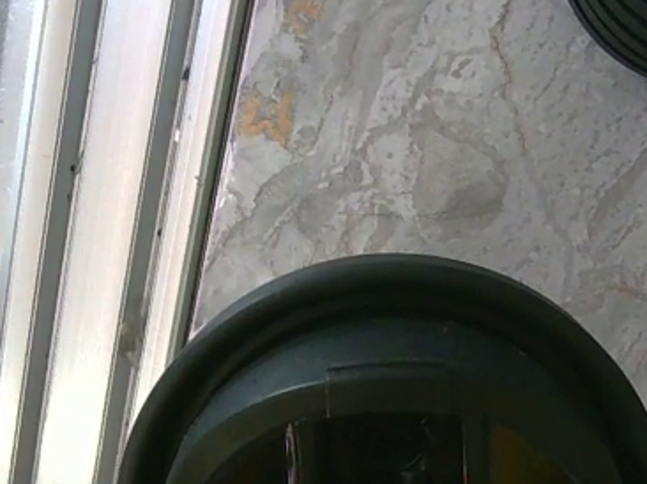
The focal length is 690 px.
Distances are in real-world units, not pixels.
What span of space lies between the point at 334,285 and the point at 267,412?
0.073 ft

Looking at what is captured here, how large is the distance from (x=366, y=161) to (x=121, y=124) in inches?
3.13

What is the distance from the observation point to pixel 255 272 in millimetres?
224

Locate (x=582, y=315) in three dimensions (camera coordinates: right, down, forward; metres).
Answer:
(0.081, 0.023, 0.211)

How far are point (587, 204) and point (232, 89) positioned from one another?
4.55 inches

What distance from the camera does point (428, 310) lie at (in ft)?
0.331

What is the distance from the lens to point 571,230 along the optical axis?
0.688 feet

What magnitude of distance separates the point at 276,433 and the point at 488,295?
37 millimetres

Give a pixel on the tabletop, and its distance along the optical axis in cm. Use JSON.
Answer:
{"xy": [469, 168], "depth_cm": 21.3}

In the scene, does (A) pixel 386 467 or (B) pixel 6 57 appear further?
(B) pixel 6 57

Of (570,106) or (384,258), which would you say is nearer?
(384,258)

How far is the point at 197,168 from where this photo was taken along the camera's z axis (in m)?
0.226

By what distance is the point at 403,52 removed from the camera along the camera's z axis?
0.700 feet

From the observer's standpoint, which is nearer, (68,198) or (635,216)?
(635,216)

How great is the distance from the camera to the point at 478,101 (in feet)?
0.693

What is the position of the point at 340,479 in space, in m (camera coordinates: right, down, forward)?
(0.002, 0.033, 0.093)

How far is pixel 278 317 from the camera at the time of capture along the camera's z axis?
4.01 inches

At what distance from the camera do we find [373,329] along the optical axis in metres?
0.097

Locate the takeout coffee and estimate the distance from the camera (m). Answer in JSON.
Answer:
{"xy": [391, 419], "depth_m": 0.092}
